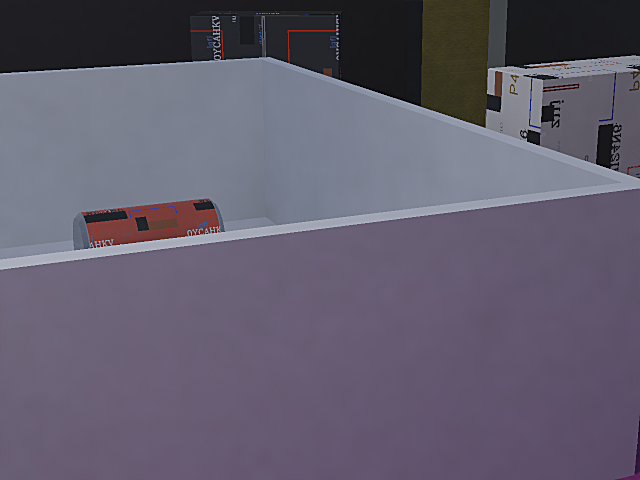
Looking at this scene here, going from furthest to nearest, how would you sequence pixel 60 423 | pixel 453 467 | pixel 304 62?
pixel 304 62 → pixel 453 467 → pixel 60 423

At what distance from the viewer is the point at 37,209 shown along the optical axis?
100.5 centimetres

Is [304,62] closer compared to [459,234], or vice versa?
[459,234]

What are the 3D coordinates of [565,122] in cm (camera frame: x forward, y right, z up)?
(70.0, 16.7, 8.0)

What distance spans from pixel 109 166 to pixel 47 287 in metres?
0.61

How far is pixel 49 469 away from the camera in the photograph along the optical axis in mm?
450

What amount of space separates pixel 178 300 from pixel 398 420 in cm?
13.5

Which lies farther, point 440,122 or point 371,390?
point 440,122

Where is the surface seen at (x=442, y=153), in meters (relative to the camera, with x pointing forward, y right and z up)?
(0.724, 0.086, 0.061)

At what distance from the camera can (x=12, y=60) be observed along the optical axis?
1.41 m

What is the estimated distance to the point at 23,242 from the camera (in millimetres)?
1009

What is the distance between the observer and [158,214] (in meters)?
0.88

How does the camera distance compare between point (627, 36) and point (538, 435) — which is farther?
point (627, 36)

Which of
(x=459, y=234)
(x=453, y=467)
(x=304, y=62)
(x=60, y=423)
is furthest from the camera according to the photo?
(x=304, y=62)

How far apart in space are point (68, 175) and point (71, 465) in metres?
0.59

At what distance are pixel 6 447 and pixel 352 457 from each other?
0.546 feet

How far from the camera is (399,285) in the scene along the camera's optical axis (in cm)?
49.3

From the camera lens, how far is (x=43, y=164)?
1.00m

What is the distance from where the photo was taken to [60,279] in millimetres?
429

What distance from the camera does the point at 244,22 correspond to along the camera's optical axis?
3.774ft

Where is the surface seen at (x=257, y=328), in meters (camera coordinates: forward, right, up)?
(0.470, -0.028, -0.040)

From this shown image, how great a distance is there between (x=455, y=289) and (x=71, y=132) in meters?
0.59

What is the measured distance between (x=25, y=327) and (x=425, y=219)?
0.618 ft
